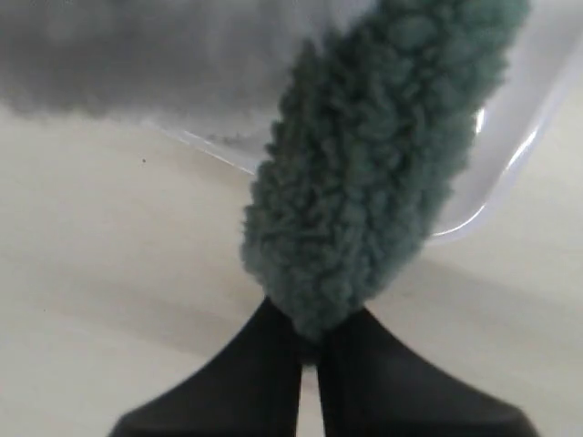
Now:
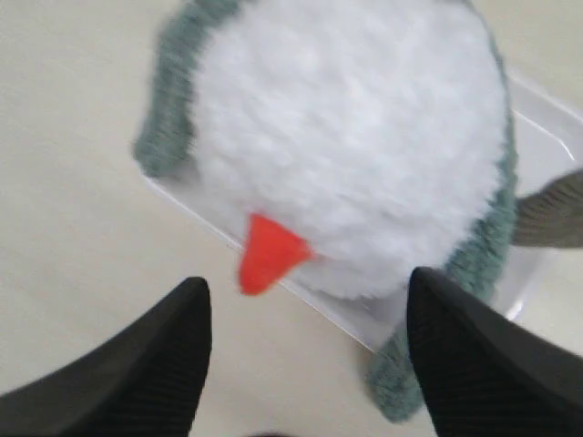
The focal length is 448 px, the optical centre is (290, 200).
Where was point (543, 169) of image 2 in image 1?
out of view
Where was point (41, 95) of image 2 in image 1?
out of view
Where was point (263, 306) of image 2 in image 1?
[169, 177]
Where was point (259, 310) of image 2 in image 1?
[164, 185]
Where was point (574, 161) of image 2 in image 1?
out of view
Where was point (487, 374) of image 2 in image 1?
on the gripper
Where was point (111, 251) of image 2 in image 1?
out of view
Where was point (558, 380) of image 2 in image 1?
on the gripper
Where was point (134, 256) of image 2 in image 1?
out of view
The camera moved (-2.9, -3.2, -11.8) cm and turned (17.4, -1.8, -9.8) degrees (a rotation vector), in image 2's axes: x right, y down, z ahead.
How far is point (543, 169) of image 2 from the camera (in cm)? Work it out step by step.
In image 1: out of view, so can't triangulate
Depth by eye ≈ 30.0 cm
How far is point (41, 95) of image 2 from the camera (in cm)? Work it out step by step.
In image 1: out of view, so can't triangulate
Depth by eye ≈ 32.9 cm
